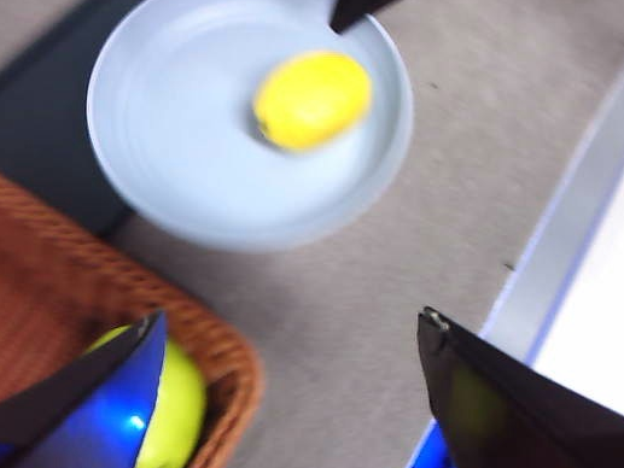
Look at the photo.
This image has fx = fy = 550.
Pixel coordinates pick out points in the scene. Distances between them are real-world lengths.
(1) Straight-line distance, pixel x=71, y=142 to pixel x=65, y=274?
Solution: 11.8 cm
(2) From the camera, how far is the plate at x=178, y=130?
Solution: 37.7 cm
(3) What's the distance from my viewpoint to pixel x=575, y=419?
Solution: 8.3 cm
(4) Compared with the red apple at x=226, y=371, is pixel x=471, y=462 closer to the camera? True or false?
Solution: Not visible
